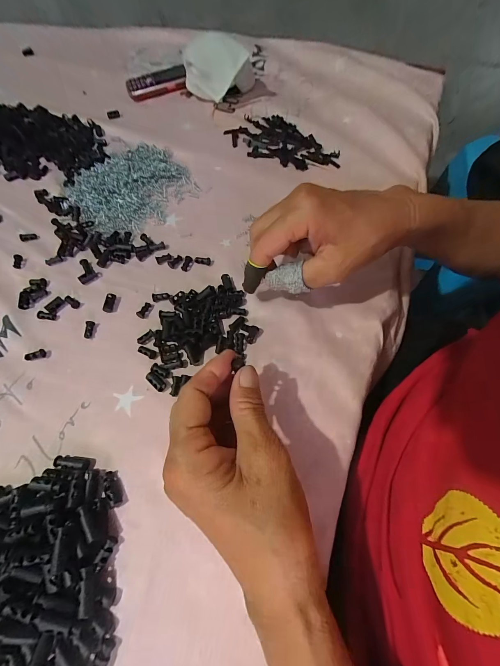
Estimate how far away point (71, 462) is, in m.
0.220
